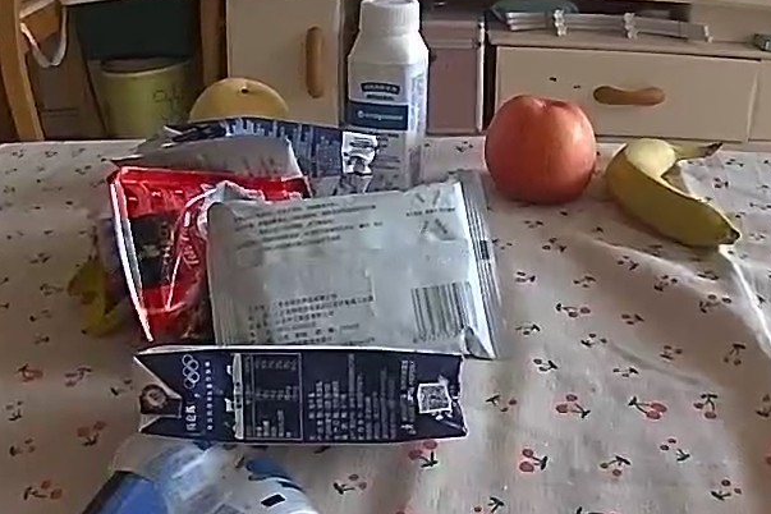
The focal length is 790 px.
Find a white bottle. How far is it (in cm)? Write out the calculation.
Pixel: (386, 64)
Edges: (347, 90), (426, 94)
Apparent size = sqrt((426 - 347)**2 + (94 - 90)**2) = 79 px
Physical size ~ 5.4 cm
Distance from the camera = focal length * physical size / apparent size = 790 * 5.4 / 79 = 54.0 cm
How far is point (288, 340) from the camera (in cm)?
35.5
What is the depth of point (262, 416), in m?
0.292
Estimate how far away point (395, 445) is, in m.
0.331
